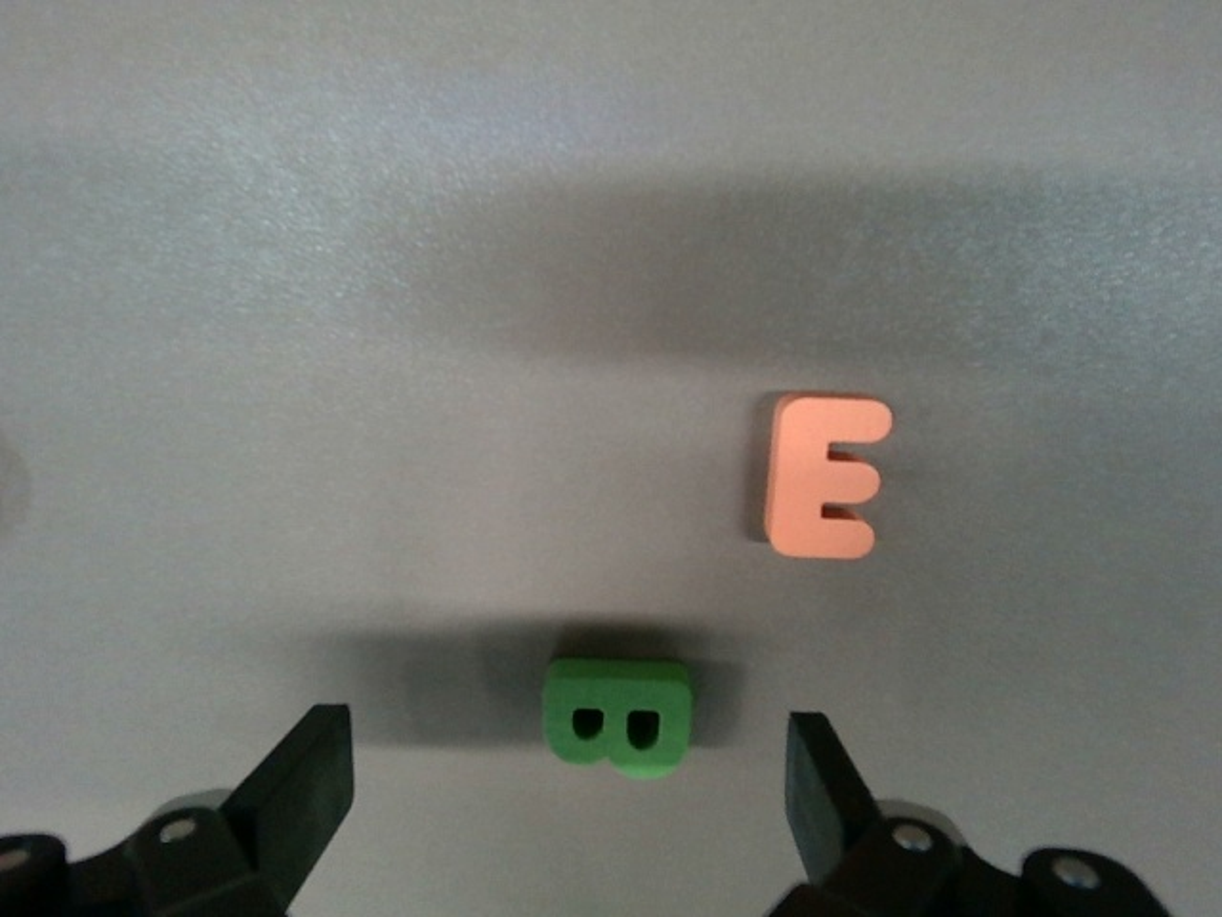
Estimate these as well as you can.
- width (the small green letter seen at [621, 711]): 0.031 meters
